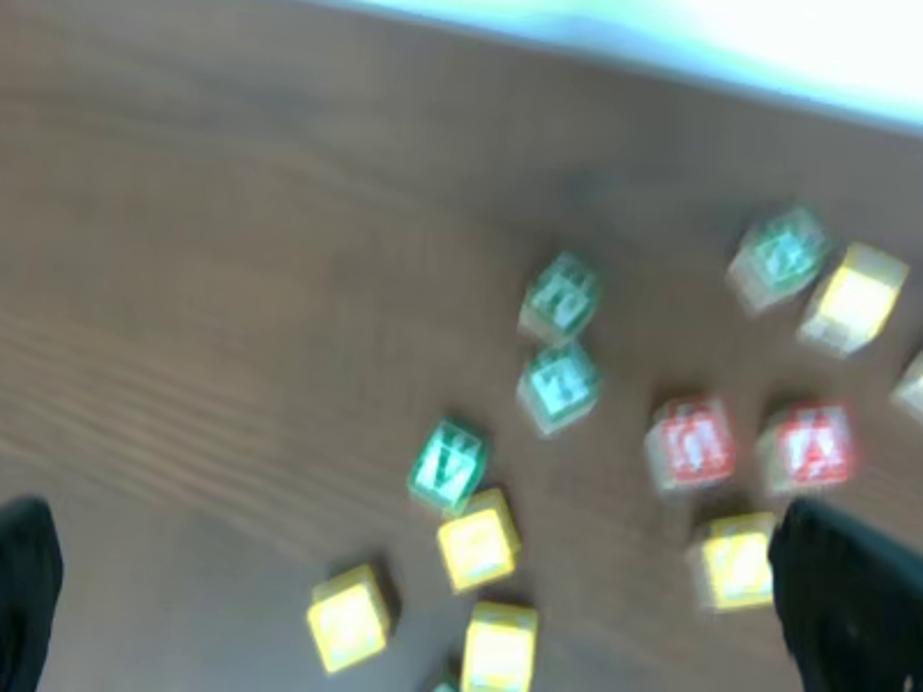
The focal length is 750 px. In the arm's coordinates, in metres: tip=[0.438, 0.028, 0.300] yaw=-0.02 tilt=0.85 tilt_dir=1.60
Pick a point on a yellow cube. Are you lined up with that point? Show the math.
Yellow cube: at (349, 612)
Going straight down, the gripper lands at: (438, 578)
Offset right in the image ~ -0.041 m
Offset up in the image ~ -0.016 m
Image right, in the arm's axes = (cos(yaw), sin(yaw)) = (cos(-0.02), sin(-0.02)) = (1.000, -0.020)
Image up, in the arm's axes = (-sin(yaw), cos(yaw)) = (0.020, 1.000)
Move = offset right * image right + offset up * image up = -0.041 * (1.000, -0.020) + (-0.016) * (0.020, 1.000) = (-0.041, -0.015) m
New position = tip + move = (0.438, 0.028) + (-0.041, -0.015) = (0.397, 0.013) m
Length of the move = sqrt((-0.041)**2 + (-0.015)**2) = 0.044 m
Lined up (within 0.02 m)? 0.044 >= 0.02, so no
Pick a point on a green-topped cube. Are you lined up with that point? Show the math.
Green-topped cube: at (559, 303)
Going straight down, the gripper lands at: (438, 578)
Offset right in the image ~ 0.065 m
Offset up in the image ~ 0.136 m
Image right, in the arm's axes = (cos(yaw), sin(yaw)) = (cos(-0.02), sin(-0.02)) = (1.000, -0.020)
Image up, in the arm's axes = (-sin(yaw), cos(yaw)) = (0.020, 1.000)
Move = offset right * image right + offset up * image up = 0.065 * (1.000, -0.020) + 0.136 * (0.020, 1.000) = (0.068, 0.135) m
New position = tip + move = (0.438, 0.028) + (0.068, 0.135) = (0.506, 0.163) m
Length of the move = sqrt(0.068**2 + 0.135**2) = 0.151 m
Lined up (within 0.02 m)? 0.151 >= 0.02, so no
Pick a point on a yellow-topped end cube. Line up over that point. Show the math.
Yellow-topped end cube: at (478, 538)
Going straight down, the gripper lands at: (438, 578)
Offset right in the image ~ 0.020 m
Offset up in the image ~ 0.017 m
Image right, in the arm's axes = (cos(yaw), sin(yaw)) = (cos(-0.02), sin(-0.02)) = (1.000, -0.020)
Image up, in the arm's axes = (-sin(yaw), cos(yaw)) = (0.020, 1.000)
Move = offset right * image right + offset up * image up = 0.020 * (1.000, -0.020) + 0.017 * (0.020, 1.000) = (0.020, 0.017) m
New position = tip + move = (0.438, 0.028) + (0.020, 0.017) = (0.458, 0.045) m
Length of the move = sqrt(0.020**2 + 0.017**2) = 0.026 m
Lined up before the move (within 0.02 m)? 0.026 >= 0.02, so no
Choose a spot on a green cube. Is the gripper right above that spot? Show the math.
Green cube: at (446, 474)
Going straight down, the gripper lands at: (438, 578)
Offset right in the image ~ 0.005 m
Offset up in the image ~ 0.048 m
Image right, in the arm's axes = (cos(yaw), sin(yaw)) = (cos(-0.02), sin(-0.02)) = (1.000, -0.020)
Image up, in the arm's axes = (-sin(yaw), cos(yaw)) = (0.020, 1.000)
Move = offset right * image right + offset up * image up = 0.005 * (1.000, -0.020) + 0.048 * (0.020, 1.000) = (0.006, 0.048) m
New position = tip + move = (0.438, 0.028) + (0.006, 0.048) = (0.444, 0.076) m
Length of the move = sqrt(0.006**2 + 0.048**2) = 0.048 m
Lined up (within 0.02 m)? 0.048 >= 0.02, so no
